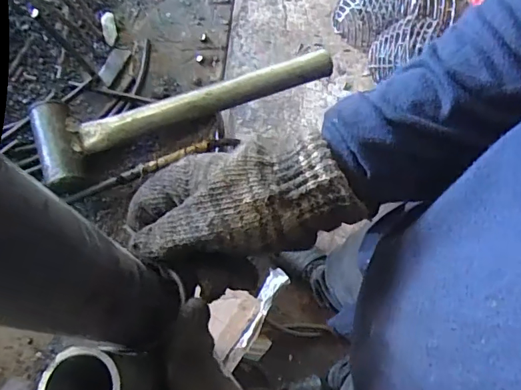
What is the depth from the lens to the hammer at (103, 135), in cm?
38.2
